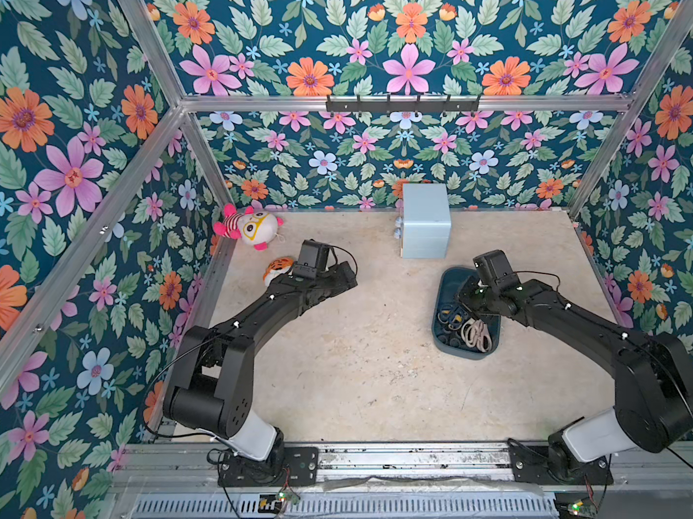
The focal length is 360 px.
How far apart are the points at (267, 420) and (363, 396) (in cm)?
22.4
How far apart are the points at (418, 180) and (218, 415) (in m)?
0.901
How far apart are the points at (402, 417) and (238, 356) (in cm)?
50.0
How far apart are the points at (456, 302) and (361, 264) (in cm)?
37.1
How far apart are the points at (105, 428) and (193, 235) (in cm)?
52.1
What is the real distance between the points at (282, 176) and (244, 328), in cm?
74.8
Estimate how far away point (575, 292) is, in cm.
104.1
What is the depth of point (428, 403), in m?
0.838
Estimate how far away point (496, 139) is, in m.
1.069
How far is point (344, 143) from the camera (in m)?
1.073
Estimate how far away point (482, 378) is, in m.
0.878
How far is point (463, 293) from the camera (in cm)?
80.6
